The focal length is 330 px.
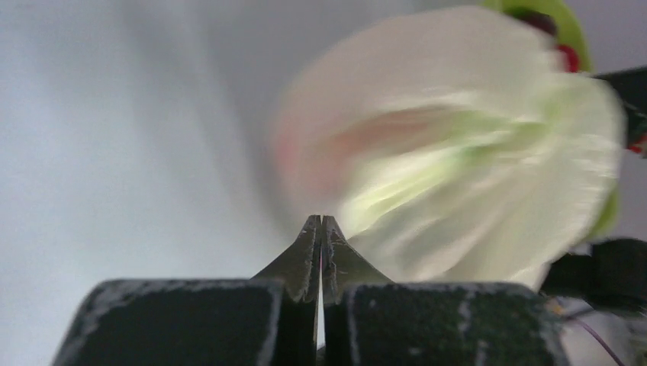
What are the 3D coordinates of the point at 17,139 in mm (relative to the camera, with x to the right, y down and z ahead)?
(-183, -26, 193)

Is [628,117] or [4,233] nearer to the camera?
[4,233]

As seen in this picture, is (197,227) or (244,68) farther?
(244,68)

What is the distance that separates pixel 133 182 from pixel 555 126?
0.288 metres

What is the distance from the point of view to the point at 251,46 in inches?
11.31

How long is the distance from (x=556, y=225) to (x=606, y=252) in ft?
0.907

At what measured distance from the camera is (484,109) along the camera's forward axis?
0.204 metres

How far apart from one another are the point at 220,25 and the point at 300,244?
0.239 metres

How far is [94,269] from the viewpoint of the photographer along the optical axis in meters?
0.204

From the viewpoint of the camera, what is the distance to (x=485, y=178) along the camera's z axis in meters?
0.213

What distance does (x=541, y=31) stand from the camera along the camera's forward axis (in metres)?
0.478

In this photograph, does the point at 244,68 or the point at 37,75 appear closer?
the point at 37,75

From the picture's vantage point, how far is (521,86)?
215 millimetres

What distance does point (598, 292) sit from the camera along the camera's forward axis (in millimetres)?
393

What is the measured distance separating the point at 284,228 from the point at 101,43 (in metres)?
0.189

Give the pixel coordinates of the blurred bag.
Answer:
(458,152)

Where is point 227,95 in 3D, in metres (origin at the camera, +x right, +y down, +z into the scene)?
(-0.080, -0.072, 0.268)

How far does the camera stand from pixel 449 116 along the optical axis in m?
0.204
